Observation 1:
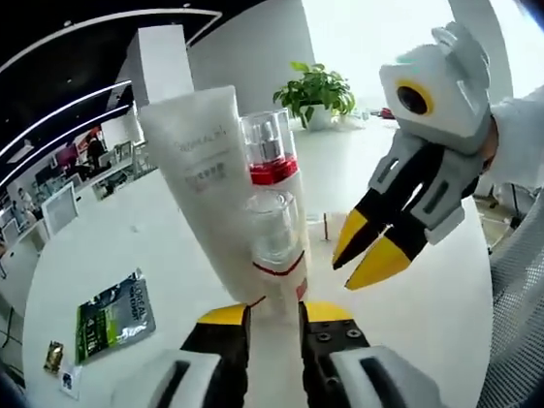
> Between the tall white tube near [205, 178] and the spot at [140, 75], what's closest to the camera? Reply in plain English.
The nearer one is the tall white tube near [205, 178].
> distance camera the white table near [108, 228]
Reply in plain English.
I'd say 42.0 centimeters.
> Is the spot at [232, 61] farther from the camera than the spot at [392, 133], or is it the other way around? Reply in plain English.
the spot at [232, 61]
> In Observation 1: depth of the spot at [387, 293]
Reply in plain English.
Somewhere near 16.1 centimeters.
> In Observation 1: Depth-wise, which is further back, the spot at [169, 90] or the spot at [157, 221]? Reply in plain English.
The spot at [169, 90] is further.
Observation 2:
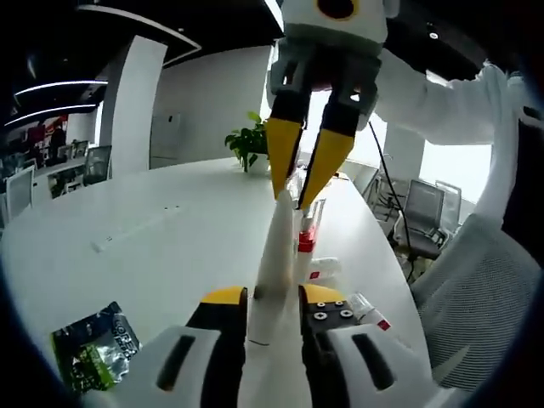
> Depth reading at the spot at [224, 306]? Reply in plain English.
Roughly 7.9 centimeters from the viewpoint.
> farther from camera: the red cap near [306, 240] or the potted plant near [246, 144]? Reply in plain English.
The potted plant.
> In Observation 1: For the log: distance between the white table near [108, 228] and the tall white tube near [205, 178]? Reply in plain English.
Straight line: 52.3 centimeters.
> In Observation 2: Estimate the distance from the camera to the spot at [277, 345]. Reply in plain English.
Somewhere near 15.5 centimeters.
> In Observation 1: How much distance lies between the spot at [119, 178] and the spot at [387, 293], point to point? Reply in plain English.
approx 309.8 centimeters
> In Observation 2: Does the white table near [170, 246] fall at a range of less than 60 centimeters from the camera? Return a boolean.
True
